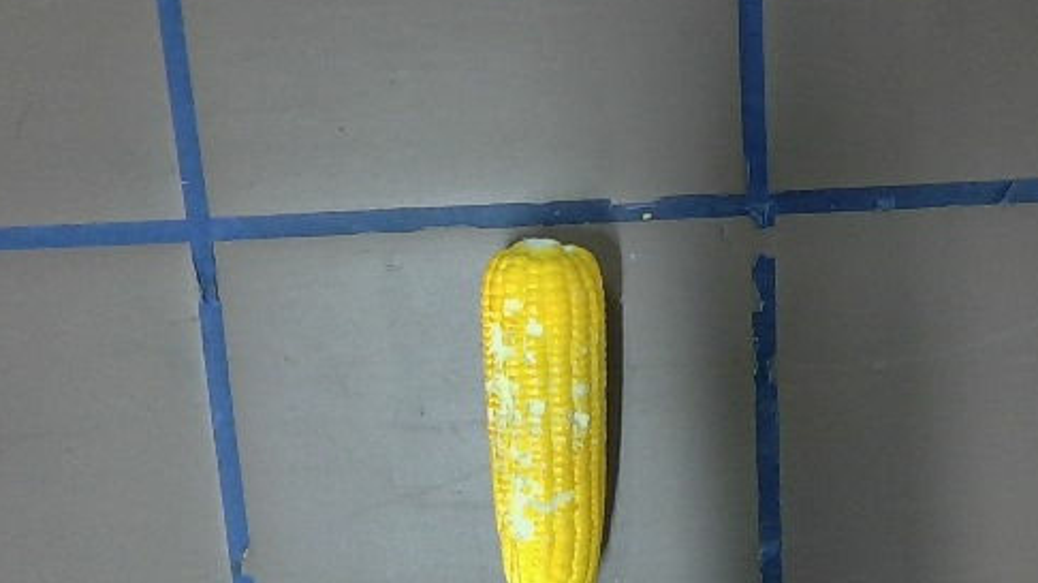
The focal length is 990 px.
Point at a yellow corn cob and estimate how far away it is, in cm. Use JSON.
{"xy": [543, 287], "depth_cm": 37.8}
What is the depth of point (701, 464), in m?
0.44
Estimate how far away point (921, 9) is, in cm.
40.1
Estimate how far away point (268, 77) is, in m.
0.41
